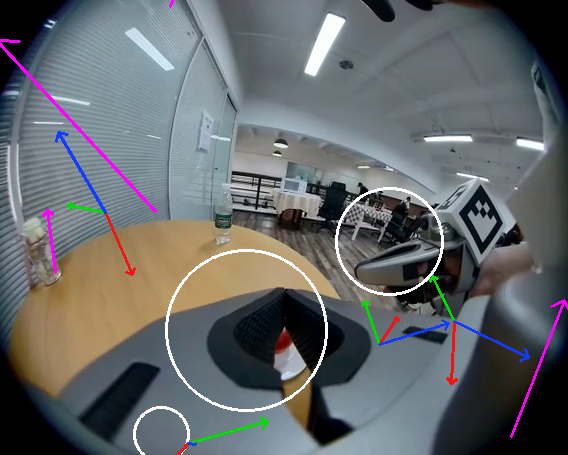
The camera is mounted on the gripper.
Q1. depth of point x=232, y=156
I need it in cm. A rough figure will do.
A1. approx. 267 cm

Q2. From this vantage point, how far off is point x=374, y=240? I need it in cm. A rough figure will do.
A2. approx. 304 cm

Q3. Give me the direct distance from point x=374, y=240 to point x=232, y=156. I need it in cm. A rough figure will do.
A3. approx. 396 cm

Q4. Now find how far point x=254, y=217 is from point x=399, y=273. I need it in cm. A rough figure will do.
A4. approx. 301 cm

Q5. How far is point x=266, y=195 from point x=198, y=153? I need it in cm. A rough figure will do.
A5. approx. 235 cm

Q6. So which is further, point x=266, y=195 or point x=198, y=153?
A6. point x=266, y=195

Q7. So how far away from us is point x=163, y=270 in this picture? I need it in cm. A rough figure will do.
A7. approx. 30 cm

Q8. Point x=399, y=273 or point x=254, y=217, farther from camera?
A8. point x=254, y=217

